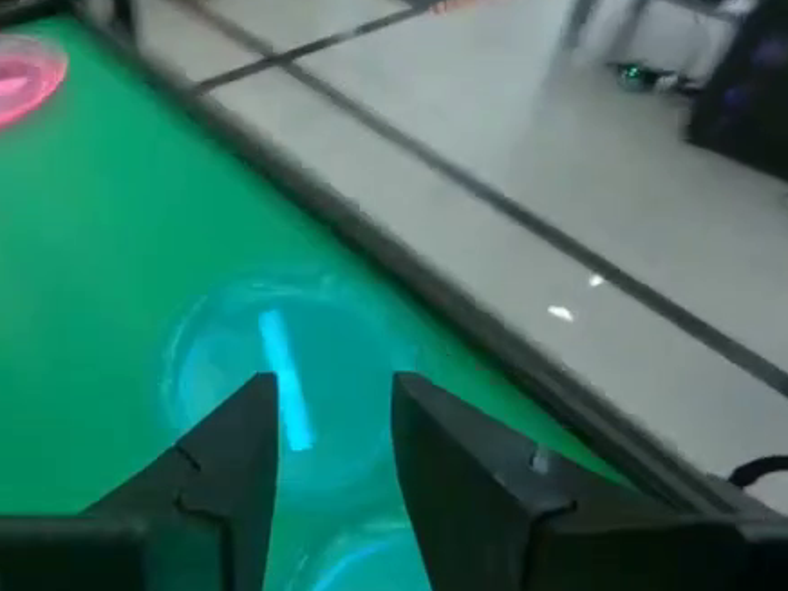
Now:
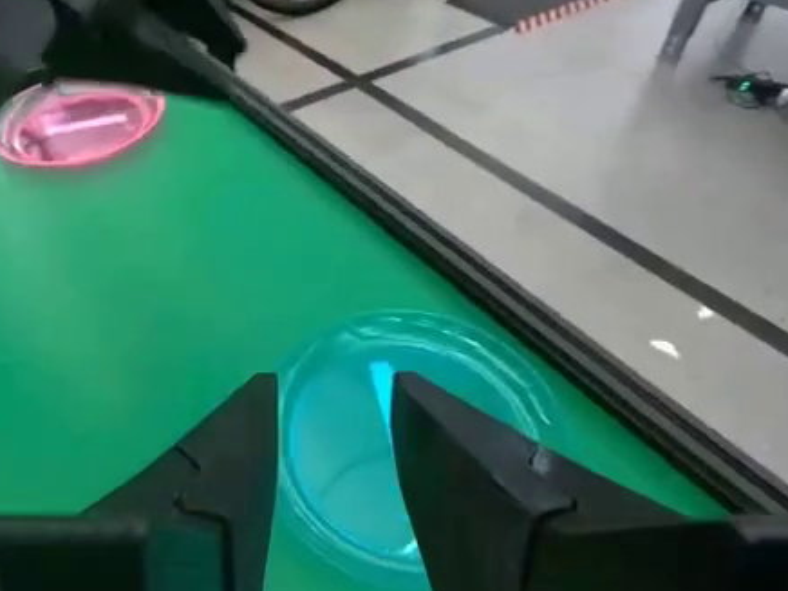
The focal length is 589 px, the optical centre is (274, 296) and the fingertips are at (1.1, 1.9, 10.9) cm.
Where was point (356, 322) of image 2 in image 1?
[248, 276]
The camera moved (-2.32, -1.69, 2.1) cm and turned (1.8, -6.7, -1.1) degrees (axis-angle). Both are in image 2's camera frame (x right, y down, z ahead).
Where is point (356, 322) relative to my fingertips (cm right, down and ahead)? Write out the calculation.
Same point in image 1: (248, 276)
Lens distortion: small
With the camera's turn undone = (248, 276) rotated by (-1.8, 6.7, 1.1) degrees = (317, 295)
Parallax in x = 317 - 356 = -39 px
Pixels from centre = 317 - 274 = 43 px
Depth = (focal length × move right - pixels from centre × move ahead) / parallax = (589 × (-2.32) - 43 × 2.1) / (-39) = (-1366.48 - 90.3) / (-39) = -1456.78 / (-39) = 37.4 cm
Right of the camera = (x - centre x) × depth / focal length = (356 - 274) × 37.4 / 589 = 5.2 cm
Down from the camera = (y - centre y) × depth / focal length = (322 - 296) × 37.4 / 589 = 1.7 cm
From the fingertips = (right, down, depth) - fingertips = (5.2, 1.7, 37.4) - (1.1, 1.9, 10.9) = (4.1, -0.2, 26.5) cm
Would the fingertips close on that exact spot? no
